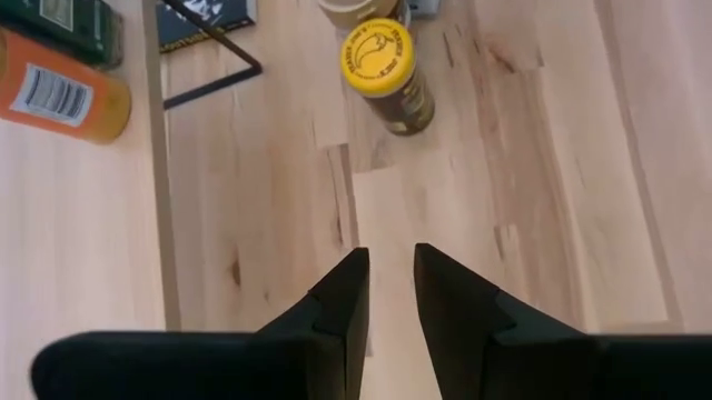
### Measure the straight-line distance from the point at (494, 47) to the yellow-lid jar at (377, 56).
14.2 centimeters.

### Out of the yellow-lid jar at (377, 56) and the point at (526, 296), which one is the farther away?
The point at (526, 296).

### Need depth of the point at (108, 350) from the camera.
3.5 centimeters.

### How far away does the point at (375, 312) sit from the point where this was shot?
31.9 centimeters.

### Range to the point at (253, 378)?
3.6 centimeters.

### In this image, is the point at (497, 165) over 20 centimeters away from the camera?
Yes.

